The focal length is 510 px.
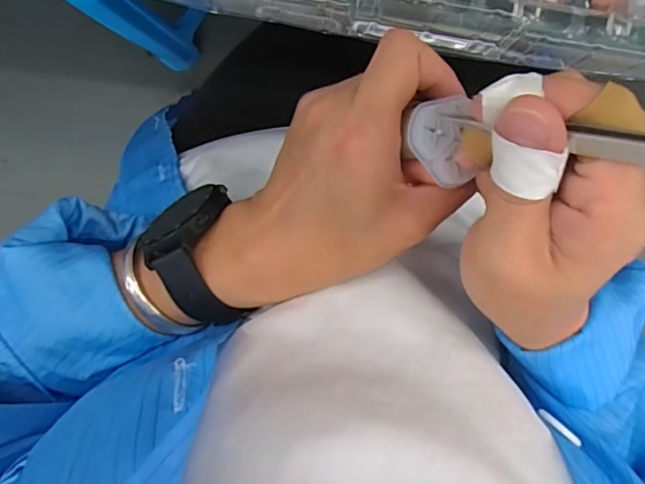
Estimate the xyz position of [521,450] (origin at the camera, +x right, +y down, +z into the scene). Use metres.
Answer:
(0.076, 0.076, 0.200)

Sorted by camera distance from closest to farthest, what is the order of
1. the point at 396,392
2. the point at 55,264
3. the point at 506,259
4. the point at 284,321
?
the point at 506,259 < the point at 396,392 < the point at 284,321 < the point at 55,264

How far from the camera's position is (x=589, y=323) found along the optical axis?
0.226 metres

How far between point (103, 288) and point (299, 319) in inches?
3.92

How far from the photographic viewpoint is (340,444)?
188 mm

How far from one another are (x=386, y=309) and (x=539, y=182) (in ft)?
0.349

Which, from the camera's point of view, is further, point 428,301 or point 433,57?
point 428,301

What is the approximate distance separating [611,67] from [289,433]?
21.5cm

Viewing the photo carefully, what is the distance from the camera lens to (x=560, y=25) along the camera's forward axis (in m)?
0.233

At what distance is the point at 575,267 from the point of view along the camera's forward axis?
6.76 inches

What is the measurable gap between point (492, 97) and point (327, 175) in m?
0.071

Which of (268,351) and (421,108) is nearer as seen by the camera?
(421,108)

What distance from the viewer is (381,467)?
0.187 metres

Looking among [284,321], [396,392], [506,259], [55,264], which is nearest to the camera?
[506,259]

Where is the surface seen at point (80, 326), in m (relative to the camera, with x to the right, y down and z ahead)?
(-0.113, 0.037, 0.268)

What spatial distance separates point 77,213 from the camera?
0.323 m

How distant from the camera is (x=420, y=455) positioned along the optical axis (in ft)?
0.626

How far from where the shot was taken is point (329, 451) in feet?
0.611

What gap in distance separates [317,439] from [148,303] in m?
0.117

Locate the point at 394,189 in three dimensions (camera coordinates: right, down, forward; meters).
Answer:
(0.030, -0.023, 0.208)

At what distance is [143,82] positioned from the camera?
42.76 inches

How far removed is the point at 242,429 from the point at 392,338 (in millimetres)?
78

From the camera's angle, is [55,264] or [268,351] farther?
[55,264]
